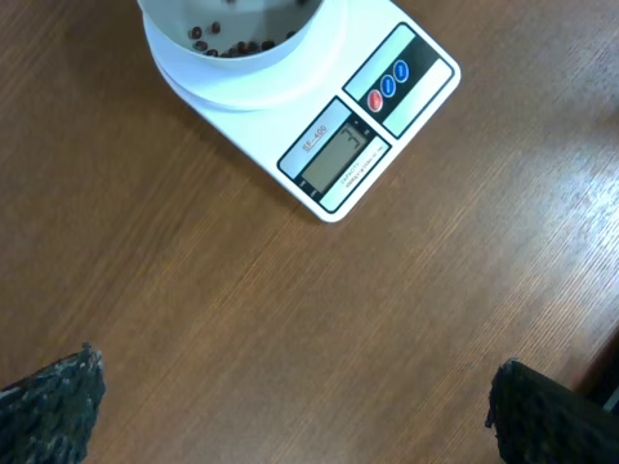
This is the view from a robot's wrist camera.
- the point at <272, 179> depth value: 13 in.
- the point at <235, 32> depth value: 11 in.
- the point at <461, 128> depth value: 13 in.
- the point at <392, 25> depth value: 12 in.
- the point at <173, 276> depth value: 13 in.
- the point at <314, 27> depth value: 11 in.
- estimated depth of the point at <556, 30>: 13 in.
